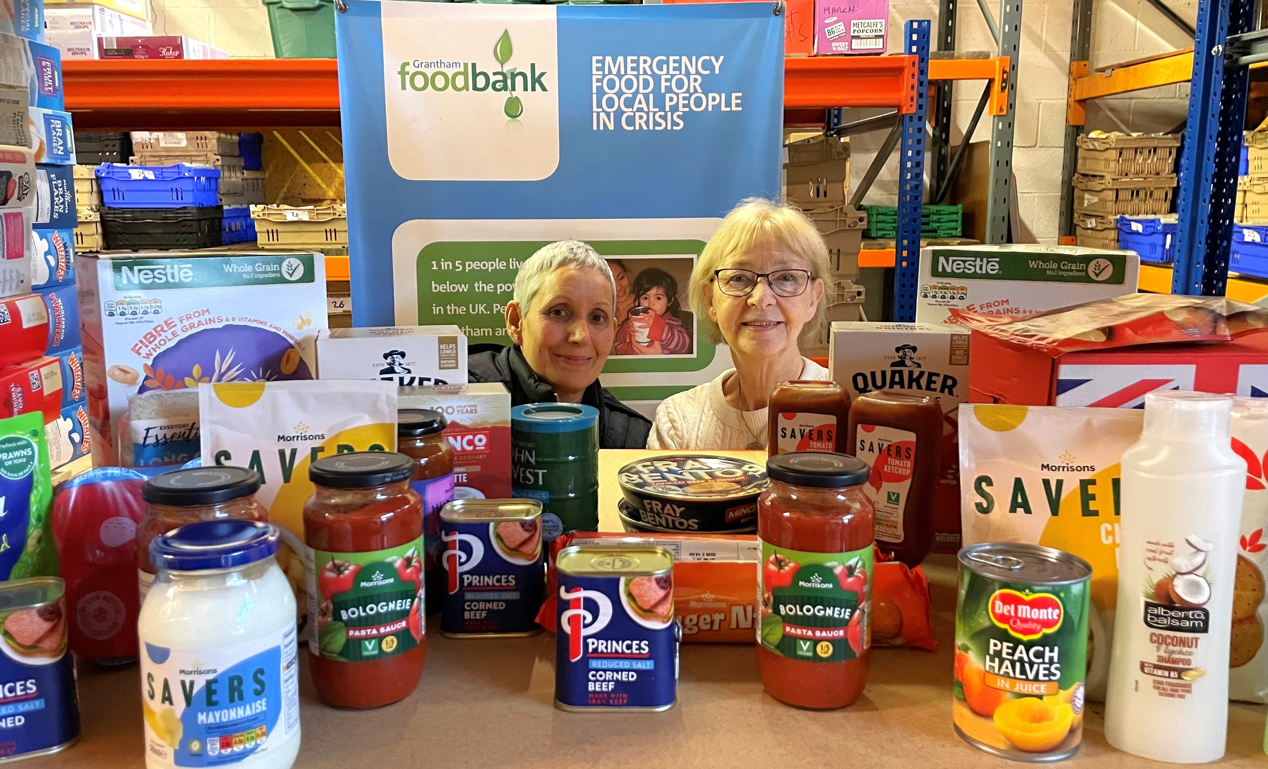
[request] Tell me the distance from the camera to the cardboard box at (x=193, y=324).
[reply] The depth is 105.8 centimetres.
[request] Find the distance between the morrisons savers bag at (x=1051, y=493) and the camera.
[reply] 86.0 centimetres or so.
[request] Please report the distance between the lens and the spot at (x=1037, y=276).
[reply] Roughly 119.3 centimetres from the viewpoint.
